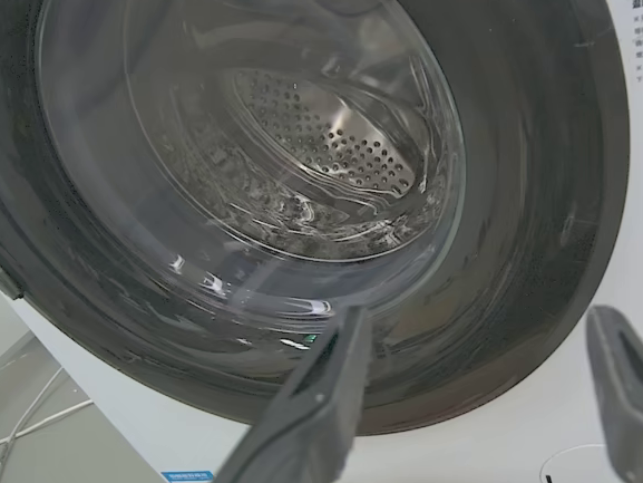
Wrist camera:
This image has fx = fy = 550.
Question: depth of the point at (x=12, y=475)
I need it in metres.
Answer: 1.120 metres.

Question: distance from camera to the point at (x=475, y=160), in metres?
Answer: 0.343 metres.

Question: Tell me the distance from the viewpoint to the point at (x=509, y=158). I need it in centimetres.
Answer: 32.5 centimetres.

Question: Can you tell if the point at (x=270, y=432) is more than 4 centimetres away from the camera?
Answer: Yes.

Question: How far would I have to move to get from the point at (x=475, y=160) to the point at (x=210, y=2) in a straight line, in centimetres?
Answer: 20.9 centimetres.

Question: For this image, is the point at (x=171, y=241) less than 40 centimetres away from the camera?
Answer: No.

